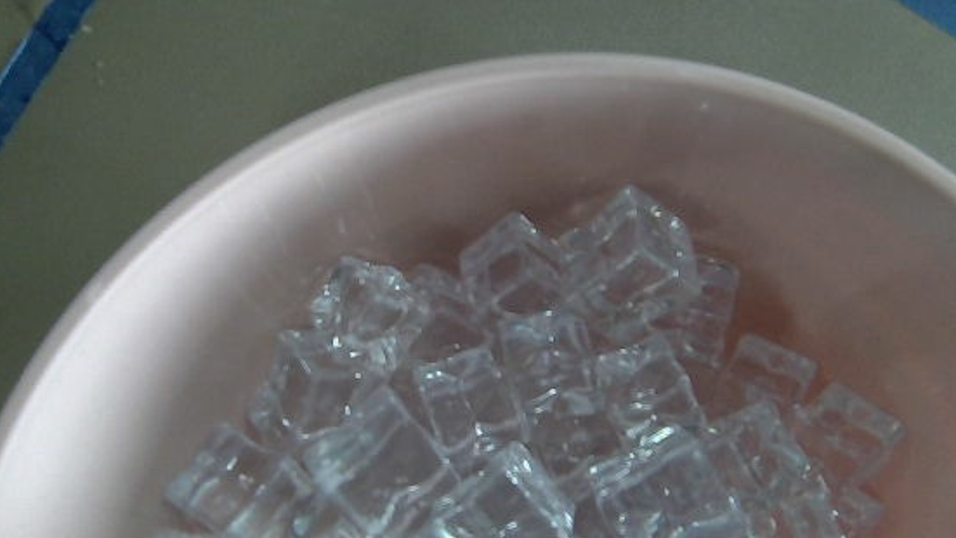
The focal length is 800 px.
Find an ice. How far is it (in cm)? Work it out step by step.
Position in the image: (514, 266)
Edge pixels: (475, 302), (552, 243)
Apparent size = √((552 - 475)² + (302 - 243)²) = 97 px
Actual size ≈ 2.2 cm
Depth = focal length × actual size / apparent size = 800 × 2.2 / 97 = 18.1 cm
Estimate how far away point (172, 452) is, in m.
0.17
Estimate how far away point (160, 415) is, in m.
0.17
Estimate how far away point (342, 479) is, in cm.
17.4
